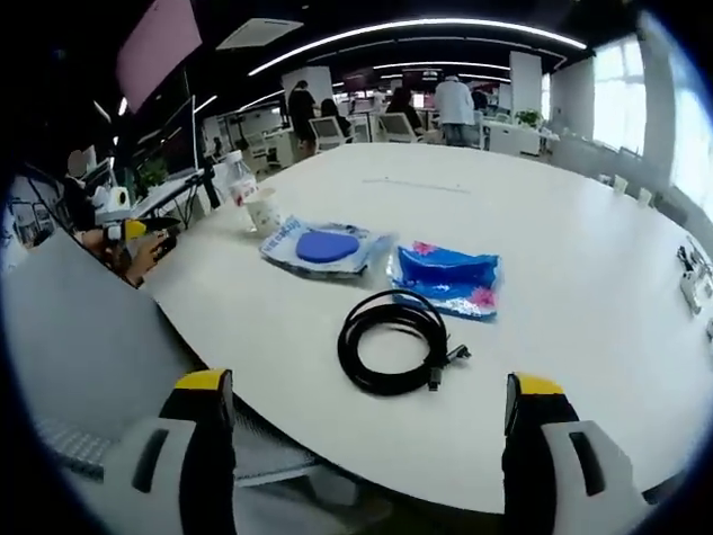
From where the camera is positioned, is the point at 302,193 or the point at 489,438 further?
the point at 302,193

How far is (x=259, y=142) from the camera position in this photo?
408.4 centimetres

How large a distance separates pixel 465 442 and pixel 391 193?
51.0cm

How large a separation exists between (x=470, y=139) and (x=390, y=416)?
3.053m

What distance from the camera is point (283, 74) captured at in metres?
4.049

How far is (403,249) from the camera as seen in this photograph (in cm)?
30.7

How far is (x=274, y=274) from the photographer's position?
0.354 meters

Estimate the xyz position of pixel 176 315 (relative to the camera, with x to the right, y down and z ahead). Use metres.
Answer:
(-0.304, 0.079, 0.308)

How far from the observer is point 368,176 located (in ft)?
2.179

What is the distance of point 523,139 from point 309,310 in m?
3.473

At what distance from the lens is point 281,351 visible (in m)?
0.241

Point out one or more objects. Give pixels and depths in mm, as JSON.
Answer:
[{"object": "blue pouch", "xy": [446, 281], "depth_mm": 275}, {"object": "packet", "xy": [324, 247], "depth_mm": 368}]

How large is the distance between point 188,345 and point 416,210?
1.523ft

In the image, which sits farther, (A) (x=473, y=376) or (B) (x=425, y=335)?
(B) (x=425, y=335)

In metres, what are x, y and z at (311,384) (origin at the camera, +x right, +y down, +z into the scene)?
(-0.044, 0.113, 0.207)

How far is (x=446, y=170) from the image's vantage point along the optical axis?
0.653 meters

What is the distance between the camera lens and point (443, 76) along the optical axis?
2341mm

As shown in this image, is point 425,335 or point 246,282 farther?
point 246,282
